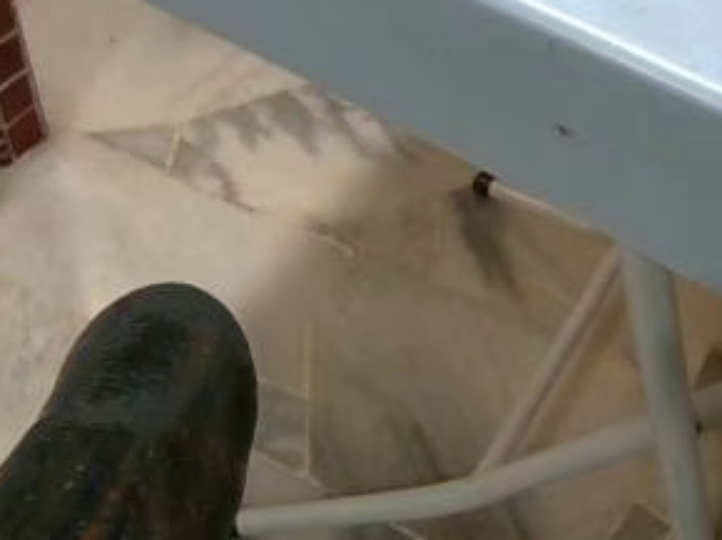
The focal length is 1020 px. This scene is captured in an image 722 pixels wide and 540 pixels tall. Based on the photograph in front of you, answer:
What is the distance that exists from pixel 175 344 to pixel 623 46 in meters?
0.116

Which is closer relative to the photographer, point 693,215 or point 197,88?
point 693,215

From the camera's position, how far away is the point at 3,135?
1.122 meters

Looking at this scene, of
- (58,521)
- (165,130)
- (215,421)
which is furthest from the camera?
(165,130)

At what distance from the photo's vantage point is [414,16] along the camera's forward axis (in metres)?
0.193

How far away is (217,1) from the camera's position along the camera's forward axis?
218 mm

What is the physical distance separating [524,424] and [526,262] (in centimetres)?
19.9

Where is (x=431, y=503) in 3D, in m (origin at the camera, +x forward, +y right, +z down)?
(0.810, 0.058, 0.189)

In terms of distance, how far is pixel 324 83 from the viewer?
21.5 cm

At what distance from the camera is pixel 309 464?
93.8 cm

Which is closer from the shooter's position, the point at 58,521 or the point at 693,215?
the point at 58,521

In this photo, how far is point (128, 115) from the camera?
3.915 ft

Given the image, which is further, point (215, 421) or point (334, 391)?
point (334, 391)

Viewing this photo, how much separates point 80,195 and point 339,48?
958mm

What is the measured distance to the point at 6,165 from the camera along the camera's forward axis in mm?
1141

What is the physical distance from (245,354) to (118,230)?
1020 millimetres

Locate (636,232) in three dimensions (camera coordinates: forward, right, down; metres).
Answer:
(0.192, 0.053, -0.007)

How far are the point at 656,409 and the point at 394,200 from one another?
622mm

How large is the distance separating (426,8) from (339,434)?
793 millimetres

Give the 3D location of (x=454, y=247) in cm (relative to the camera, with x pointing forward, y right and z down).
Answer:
(109.1, 10.2, -2.3)

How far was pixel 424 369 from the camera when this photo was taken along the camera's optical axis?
0.997 m

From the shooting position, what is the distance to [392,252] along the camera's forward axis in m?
1.084

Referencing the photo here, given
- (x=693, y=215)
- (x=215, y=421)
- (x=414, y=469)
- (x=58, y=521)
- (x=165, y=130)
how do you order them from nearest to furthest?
(x=58, y=521) → (x=215, y=421) → (x=693, y=215) → (x=414, y=469) → (x=165, y=130)
